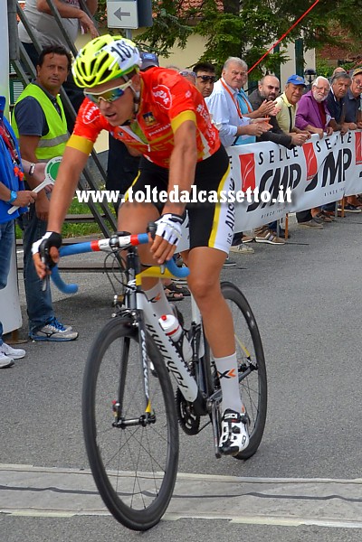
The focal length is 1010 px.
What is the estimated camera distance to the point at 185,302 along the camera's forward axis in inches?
370

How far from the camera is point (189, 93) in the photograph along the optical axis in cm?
438

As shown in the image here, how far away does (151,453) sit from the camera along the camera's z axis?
4250 mm

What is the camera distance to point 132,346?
4137mm

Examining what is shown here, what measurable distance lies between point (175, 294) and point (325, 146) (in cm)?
575

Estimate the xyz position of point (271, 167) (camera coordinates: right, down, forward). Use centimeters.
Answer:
(112, -127, 1241)

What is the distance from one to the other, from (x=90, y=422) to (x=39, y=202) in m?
4.19

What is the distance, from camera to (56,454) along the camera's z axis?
5.26m

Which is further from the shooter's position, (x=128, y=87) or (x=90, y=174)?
(x=90, y=174)

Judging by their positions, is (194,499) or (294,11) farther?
(294,11)

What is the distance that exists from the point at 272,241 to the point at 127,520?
923cm

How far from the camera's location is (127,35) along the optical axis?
37.1ft

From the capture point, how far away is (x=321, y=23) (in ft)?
78.6

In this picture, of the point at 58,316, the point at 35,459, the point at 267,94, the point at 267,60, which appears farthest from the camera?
the point at 267,60

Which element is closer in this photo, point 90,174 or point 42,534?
point 42,534

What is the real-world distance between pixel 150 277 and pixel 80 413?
1766mm

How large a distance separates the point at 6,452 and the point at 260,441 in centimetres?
134

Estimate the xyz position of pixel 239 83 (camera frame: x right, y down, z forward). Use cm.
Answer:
(67, -215, 1157)

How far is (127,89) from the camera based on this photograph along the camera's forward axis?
4223 mm

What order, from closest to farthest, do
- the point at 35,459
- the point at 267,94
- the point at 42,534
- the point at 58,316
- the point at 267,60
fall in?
the point at 42,534 → the point at 35,459 → the point at 58,316 → the point at 267,94 → the point at 267,60

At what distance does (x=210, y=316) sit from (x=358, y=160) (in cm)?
1168

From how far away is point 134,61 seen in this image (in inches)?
164

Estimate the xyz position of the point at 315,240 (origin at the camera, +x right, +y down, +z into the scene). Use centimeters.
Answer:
(175, -40, 1320)
